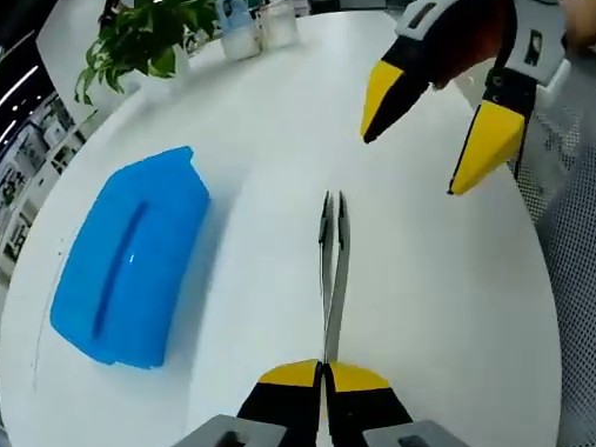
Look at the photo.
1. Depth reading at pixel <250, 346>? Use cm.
13.6cm, roughly.
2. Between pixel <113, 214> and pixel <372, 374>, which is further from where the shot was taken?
The more distant is pixel <113, 214>.
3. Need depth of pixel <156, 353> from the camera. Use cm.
13.0cm.
